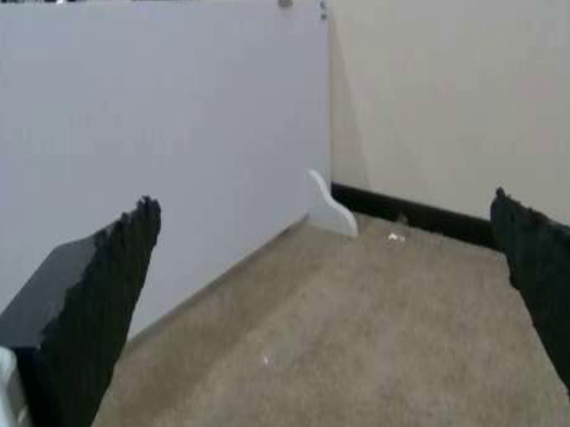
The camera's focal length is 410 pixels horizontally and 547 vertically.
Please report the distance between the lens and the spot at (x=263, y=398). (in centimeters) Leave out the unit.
58.2
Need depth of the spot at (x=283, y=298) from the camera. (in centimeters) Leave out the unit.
78.0
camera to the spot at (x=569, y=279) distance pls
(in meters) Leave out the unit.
0.092
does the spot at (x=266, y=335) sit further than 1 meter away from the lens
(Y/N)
N.
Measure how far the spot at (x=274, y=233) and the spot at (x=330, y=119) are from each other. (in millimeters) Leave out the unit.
285
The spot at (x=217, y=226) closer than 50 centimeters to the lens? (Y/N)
N.
